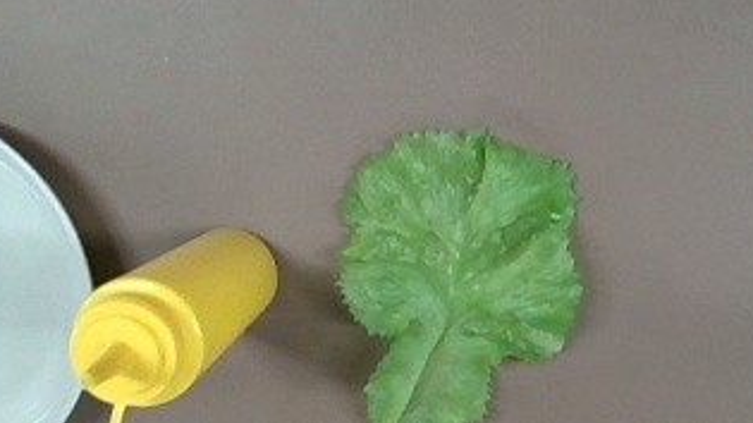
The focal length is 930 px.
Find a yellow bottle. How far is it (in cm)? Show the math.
Position in the image: (151, 328)
Opposite edges: (71, 330), (177, 396)
Size in the image = √((177 − 71)² + (396 − 330)²) = 125 px
True size ≈ 4.2 cm
Depth = focal length × true size / size in the image = 930 × 4.2 / 125 = 31.2 cm
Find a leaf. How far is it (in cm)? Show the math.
Position in the image: (460, 273)
Opposite edges: (346, 296), (579, 279)
Size in the image = √((579 − 346)² + (296 − 279)²) = 234 px
True size ≈ 10.8 cm
Depth = focal length × true size / size in the image = 930 × 10.8 / 234 = 42.9 cm
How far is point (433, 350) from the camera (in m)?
0.443
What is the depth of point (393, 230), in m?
0.439
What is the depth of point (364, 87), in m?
0.439
